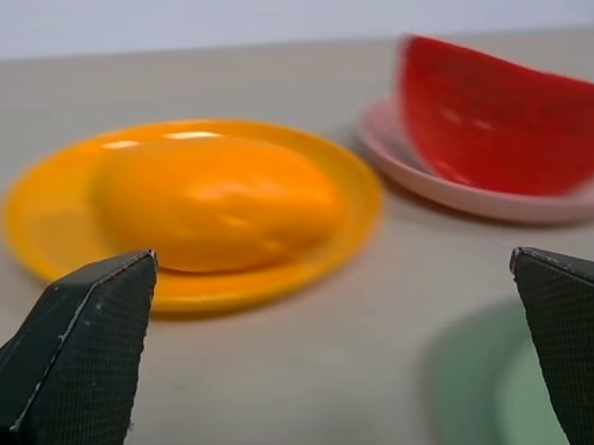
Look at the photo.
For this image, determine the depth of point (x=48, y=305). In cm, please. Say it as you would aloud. Seven centimetres.
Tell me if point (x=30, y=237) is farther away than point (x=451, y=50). No.
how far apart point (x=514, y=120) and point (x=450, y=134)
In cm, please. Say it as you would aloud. Four centimetres.
